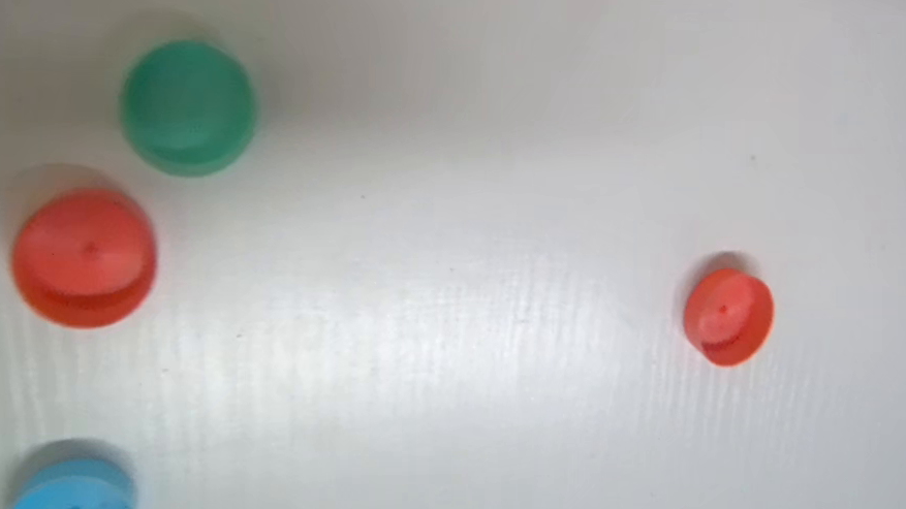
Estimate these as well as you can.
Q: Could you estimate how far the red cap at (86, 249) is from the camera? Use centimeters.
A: 14.3 centimeters.
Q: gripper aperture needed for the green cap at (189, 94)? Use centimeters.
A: 2.7 centimeters.
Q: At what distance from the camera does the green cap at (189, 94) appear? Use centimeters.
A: 14.4 centimeters.
